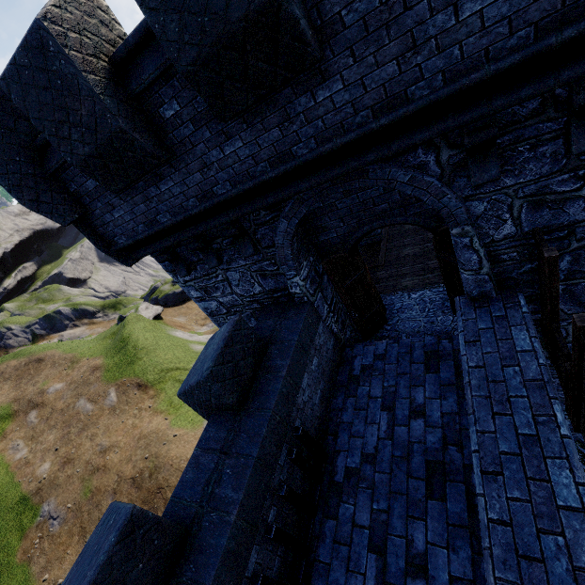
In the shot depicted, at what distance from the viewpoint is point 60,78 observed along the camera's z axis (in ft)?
12.1

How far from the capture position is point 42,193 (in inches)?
219

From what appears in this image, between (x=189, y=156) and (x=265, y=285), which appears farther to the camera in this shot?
(x=265, y=285)

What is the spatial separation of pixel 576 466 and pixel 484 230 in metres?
3.04

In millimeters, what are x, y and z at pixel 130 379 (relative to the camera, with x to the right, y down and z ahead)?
(-14114, 7571, 26253)

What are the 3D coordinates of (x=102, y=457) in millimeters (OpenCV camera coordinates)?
(-13534, 11733, 21440)

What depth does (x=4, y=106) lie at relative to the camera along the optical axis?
499 centimetres

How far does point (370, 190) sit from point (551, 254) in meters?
2.96

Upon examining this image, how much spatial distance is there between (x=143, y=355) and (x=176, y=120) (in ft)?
92.2

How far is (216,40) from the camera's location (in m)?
2.96

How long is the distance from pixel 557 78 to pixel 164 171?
4.97 m

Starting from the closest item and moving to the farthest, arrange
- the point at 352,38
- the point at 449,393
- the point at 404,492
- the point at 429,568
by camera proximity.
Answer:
the point at 352,38 → the point at 429,568 → the point at 404,492 → the point at 449,393

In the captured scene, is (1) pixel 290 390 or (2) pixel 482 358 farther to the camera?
(1) pixel 290 390

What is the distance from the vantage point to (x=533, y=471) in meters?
3.21

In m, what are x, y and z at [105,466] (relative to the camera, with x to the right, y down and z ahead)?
(-12.83, 11.99, 20.73)

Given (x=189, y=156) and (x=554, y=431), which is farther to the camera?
(x=189, y=156)

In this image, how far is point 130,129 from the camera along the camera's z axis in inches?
158

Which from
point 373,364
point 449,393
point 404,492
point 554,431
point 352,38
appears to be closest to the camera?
point 352,38

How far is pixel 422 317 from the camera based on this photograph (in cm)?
735

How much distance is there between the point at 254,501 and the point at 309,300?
3.64 metres

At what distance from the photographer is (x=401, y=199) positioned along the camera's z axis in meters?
5.54

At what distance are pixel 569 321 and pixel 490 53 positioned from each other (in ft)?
14.9

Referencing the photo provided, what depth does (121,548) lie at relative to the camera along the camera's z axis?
3.23 m
